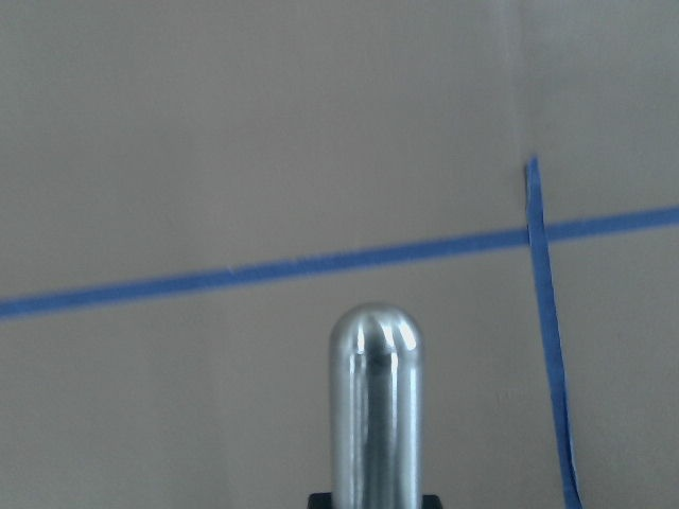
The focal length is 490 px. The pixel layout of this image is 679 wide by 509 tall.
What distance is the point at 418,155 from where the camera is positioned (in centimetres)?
26.5

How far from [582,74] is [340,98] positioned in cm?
13.2

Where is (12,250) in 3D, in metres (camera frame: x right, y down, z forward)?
(-0.175, -0.004, 0.263)

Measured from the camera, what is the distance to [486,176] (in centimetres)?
26.6

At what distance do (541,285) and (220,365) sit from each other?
0.587 ft

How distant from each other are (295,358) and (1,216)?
174 millimetres

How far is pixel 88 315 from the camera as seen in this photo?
0.26 meters

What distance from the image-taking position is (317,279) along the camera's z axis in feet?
0.87

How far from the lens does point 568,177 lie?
267 mm

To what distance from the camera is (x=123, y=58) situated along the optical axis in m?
0.26

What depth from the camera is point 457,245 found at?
26.6 centimetres

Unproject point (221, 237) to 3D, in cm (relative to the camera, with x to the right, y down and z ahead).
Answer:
(-6.4, -1.1, 26.4)

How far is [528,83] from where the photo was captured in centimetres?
26.6

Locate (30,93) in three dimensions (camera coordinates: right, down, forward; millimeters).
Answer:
(-164, -87, 261)

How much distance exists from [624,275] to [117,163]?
0.28 m

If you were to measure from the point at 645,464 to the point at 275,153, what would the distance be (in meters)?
0.27

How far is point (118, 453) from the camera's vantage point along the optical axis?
265 mm

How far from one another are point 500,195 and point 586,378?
11.0 cm
